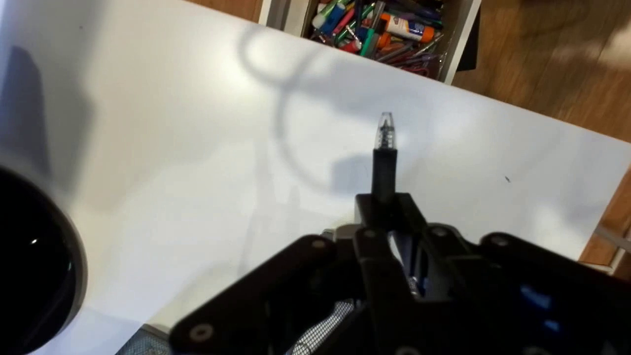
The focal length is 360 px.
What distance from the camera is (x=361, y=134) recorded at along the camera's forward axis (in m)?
0.323

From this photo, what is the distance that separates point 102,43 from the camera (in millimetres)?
299

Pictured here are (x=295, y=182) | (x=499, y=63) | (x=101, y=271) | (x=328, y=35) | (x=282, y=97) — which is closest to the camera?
(x=282, y=97)

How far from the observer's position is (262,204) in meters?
0.339

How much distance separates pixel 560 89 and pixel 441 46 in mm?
672

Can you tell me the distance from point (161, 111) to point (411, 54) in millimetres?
467

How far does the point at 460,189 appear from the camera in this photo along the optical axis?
1.108ft

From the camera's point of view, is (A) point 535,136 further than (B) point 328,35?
No

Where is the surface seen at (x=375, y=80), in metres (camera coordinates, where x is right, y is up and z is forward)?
(0.049, 0.086, 0.311)

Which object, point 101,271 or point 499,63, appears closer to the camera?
point 101,271

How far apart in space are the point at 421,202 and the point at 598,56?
3.498 ft

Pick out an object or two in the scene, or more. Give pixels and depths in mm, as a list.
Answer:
- black pen [384, 168]: 157 mm

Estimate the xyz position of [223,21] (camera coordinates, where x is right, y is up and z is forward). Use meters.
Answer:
(-0.078, 0.130, 0.296)

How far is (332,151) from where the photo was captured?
0.326 m

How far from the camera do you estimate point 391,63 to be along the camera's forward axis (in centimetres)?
63.4

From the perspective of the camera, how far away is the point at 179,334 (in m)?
0.083

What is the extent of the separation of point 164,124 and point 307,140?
4.99 inches

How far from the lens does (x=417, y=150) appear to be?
1.074 feet
